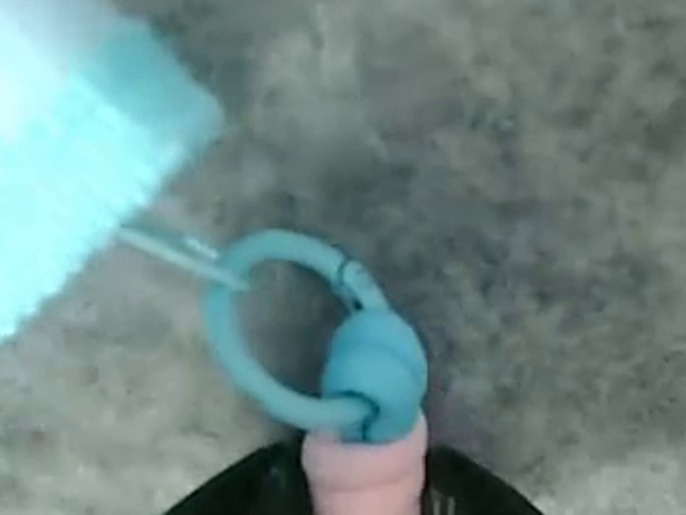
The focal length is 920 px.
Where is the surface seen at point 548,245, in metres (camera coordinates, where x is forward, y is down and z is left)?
(0.102, -0.001, -0.023)

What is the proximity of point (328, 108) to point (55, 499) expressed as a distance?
0.064 m

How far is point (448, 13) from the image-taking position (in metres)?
0.094

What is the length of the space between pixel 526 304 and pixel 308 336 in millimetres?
26

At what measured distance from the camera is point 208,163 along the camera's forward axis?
102 millimetres

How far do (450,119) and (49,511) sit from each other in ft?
0.241

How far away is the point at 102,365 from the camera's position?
0.370 ft

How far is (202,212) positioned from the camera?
0.104 m

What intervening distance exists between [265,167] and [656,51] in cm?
4.3

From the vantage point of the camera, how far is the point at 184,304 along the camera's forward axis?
0.109 m

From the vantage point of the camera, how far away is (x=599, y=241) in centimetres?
10.1

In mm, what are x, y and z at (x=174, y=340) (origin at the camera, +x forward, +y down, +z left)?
(111, 10, 20)

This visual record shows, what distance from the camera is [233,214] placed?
10.4 cm

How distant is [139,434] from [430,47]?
0.060m

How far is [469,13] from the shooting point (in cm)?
9.3

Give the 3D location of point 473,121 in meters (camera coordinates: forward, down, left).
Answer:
(0.097, -0.014, -0.014)

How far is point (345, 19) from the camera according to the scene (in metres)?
0.095
